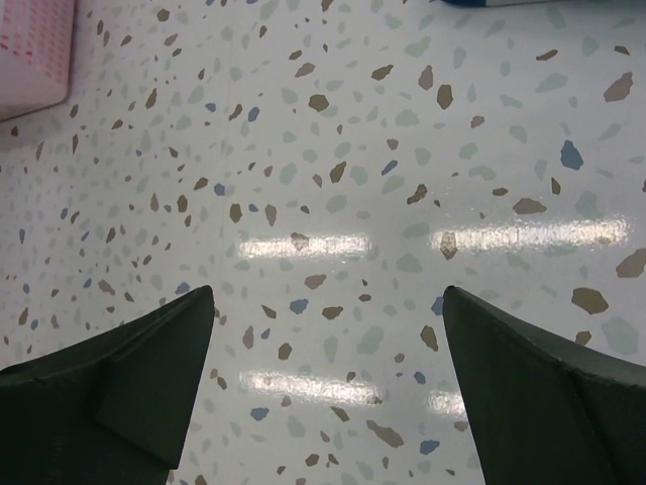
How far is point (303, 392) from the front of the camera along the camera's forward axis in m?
0.336

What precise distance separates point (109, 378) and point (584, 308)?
0.279 metres

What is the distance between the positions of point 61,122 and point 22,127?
0.087 m

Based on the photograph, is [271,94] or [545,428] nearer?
[545,428]

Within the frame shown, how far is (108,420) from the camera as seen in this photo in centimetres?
7.9

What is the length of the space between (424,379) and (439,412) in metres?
0.025

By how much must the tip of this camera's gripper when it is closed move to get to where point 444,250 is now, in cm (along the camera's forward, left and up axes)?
(15.2, -8.7, 1.7)

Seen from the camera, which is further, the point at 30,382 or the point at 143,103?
the point at 143,103

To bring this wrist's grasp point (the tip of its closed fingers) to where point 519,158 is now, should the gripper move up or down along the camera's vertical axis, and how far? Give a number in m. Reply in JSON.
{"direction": "up", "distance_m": 0.084}

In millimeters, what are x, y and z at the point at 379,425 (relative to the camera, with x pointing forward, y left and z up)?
(307, -37, -137)

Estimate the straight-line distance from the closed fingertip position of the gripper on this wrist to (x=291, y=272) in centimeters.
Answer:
20.6

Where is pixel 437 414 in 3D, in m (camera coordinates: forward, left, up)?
(0.290, -0.078, -0.122)

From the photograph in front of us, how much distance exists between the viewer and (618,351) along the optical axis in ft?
0.820

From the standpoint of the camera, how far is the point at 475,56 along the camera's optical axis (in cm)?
30.6

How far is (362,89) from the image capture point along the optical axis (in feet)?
1.127

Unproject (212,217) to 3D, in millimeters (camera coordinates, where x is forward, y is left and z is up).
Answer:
(396, 118, 31)

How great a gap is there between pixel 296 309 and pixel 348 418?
0.324 feet

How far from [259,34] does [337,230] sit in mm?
222

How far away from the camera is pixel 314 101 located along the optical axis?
0.362 metres

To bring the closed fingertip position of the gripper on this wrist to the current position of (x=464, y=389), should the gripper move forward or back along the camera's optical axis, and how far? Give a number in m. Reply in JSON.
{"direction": "back", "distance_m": 0.023}

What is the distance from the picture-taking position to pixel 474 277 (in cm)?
29.0

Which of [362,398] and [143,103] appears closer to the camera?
[362,398]

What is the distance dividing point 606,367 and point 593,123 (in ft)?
0.844

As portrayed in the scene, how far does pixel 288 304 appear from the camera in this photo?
13.80 inches

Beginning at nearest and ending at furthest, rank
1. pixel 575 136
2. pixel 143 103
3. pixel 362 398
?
pixel 575 136 → pixel 362 398 → pixel 143 103

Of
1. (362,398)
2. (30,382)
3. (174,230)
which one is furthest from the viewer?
(174,230)

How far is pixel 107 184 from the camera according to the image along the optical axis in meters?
0.466
